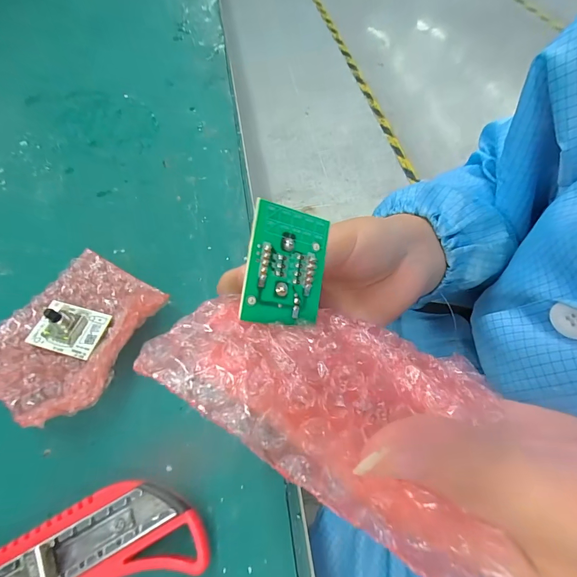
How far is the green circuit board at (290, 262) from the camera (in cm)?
11.9
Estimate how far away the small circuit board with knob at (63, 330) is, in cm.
20.2
